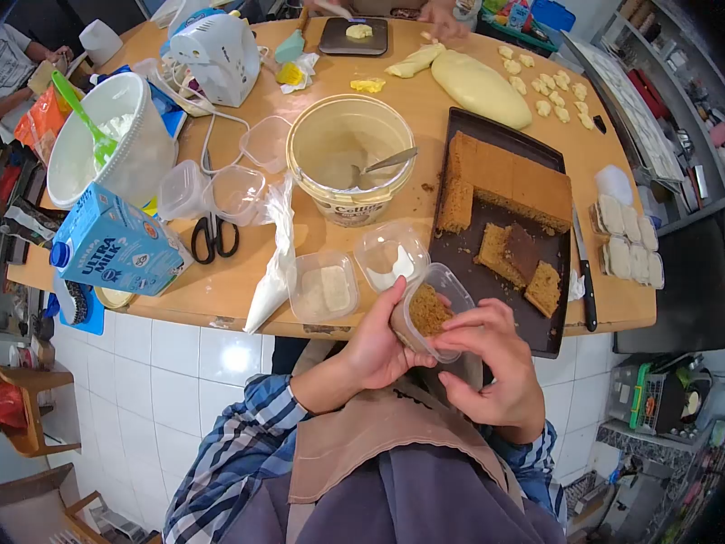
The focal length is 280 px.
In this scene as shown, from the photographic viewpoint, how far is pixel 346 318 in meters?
0.348

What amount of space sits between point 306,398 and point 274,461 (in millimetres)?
96

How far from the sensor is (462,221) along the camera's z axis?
335mm

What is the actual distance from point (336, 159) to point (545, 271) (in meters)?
0.342

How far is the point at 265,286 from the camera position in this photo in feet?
1.021

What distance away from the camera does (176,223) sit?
1.178 feet

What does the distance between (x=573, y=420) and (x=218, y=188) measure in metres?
1.697

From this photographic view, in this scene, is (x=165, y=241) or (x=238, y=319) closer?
(x=165, y=241)

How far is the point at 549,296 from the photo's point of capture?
342mm

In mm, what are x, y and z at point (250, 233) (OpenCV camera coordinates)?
(-156, -54, 366)

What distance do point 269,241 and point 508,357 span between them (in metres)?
0.321

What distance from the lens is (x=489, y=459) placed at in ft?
0.645

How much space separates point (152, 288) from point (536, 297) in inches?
21.50

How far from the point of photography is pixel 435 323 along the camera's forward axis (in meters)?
0.268

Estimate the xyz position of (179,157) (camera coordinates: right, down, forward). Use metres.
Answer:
(-0.317, -0.202, 0.380)

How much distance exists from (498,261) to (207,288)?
39.8 cm

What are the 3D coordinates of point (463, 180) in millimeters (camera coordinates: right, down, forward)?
(139, -124, 347)

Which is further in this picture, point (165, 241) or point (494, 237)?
point (494, 237)

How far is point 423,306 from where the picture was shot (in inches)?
10.63

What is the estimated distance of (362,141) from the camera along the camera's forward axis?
340 mm
